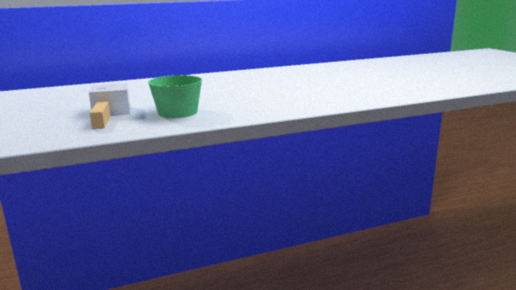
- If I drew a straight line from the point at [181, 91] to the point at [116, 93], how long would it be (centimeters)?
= 14
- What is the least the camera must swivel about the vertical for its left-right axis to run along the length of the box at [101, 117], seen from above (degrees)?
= 81
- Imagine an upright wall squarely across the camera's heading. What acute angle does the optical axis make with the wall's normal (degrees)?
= 20
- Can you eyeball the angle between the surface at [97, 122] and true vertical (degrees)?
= 0
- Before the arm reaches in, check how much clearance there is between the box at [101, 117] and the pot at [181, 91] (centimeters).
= 8
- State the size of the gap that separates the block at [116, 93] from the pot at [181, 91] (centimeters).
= 5
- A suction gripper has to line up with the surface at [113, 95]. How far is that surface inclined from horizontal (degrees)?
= 89
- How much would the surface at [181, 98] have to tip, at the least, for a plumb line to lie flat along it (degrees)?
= 12
